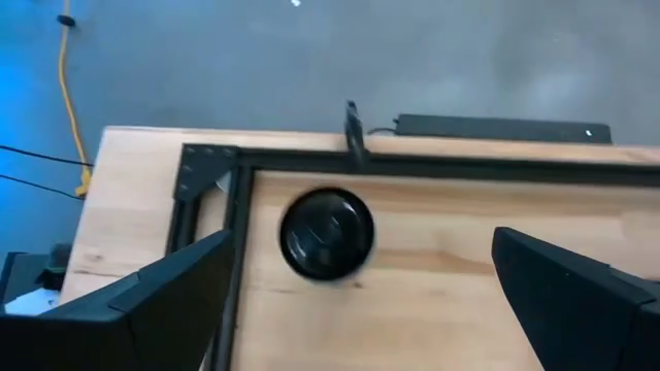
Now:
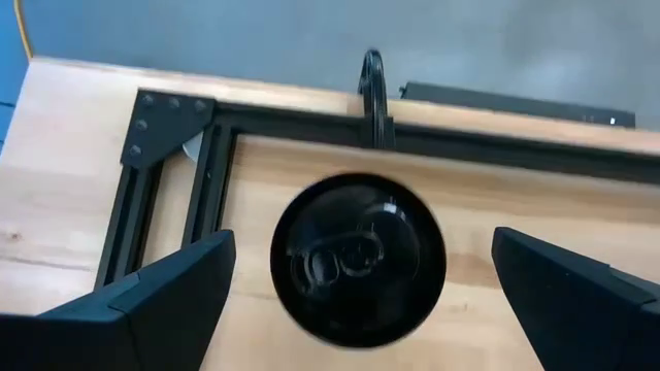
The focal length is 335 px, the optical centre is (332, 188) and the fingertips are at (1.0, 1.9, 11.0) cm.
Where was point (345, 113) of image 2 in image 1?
[335, 149]
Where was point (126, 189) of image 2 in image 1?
[177, 216]
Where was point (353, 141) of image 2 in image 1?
[341, 169]
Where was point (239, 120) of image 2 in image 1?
[256, 160]
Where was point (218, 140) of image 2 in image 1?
[241, 176]
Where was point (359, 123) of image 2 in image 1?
[345, 155]
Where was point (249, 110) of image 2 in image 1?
[262, 153]
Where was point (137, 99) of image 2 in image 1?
[182, 151]
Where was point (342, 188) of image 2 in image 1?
[320, 200]
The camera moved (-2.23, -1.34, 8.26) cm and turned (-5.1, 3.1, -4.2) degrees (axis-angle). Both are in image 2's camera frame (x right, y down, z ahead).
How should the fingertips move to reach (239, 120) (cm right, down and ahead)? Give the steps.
Same point in image 1: (256, 160)
Lens distortion: small
Without the rotation = (256, 160) rotated by (5.1, -3.1, 4.2) degrees = (239, 123)
Shift in y = 123 − 120 = 3 px, too small to triangulate
Depth ≈ 25.5 cm
Right of the camera = (x − centre x) × depth / focal length = (239 − 332) × 25.5 / 335 = -7.1 cm
Down from the camera = (y − centre y) × depth / focal length = (120 − 188) × 25.5 / 335 = -5.2 cm
From the fingertips = (right, down, depth) − fingertips = (-7.1, -5.2, 25.5) − (1.0, 1.9, 11.0) = (-8.1, -7.1, 14.5) cm
If I closed now, would that point be between the fingertips? no
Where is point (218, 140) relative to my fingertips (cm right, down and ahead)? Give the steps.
Same point in image 1: (241, 176)
Lens distortion: small
Without the rotation = (241, 176) rotated by (5.1, -3.1, 4.2) degrees = (223, 138)
Shift in x = 223 − 218 = 5 px, too small to triangulate
Depth ≈ 25.2 cm
Right of the camera = (x − centre x) × depth / focal length = (218 − 332) × 25.2 / 335 = -8.6 cm
Down from the camera = (y − centre y) × depth / focal length = (140 − 188) × 25.2 / 335 = -3.6 cm
From the fingertips = (right, down, depth) − fingertips = (-8.6, -3.6, 25.2) − (1.0, 1.9, 11.0) = (-9.6, -5.5, 14.2) cm
If I closed now, would that point be between the fingertips? no
